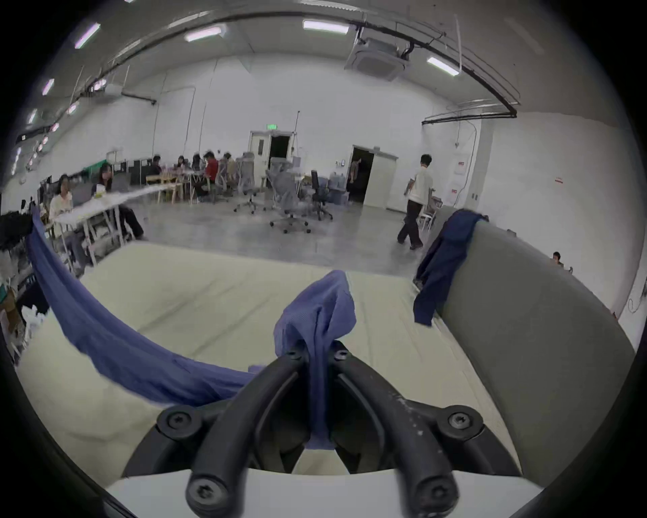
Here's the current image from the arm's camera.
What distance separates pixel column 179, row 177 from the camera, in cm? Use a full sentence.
The distance from the camera to pixel column 179, row 177 is 360.1 cm.

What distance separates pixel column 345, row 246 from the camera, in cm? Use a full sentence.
The distance from the camera to pixel column 345, row 246 is 283.6 cm.

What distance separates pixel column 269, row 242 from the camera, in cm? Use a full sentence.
The distance from the camera to pixel column 269, row 242 is 246.0 cm.

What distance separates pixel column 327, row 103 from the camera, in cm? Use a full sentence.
The distance from the camera to pixel column 327, row 103 is 500.3 cm.

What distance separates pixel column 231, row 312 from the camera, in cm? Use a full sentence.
The distance from the camera to pixel column 231, row 312 is 63.9 cm.

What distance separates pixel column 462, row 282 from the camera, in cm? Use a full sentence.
The distance from the camera to pixel column 462, row 282 is 69.8 cm.

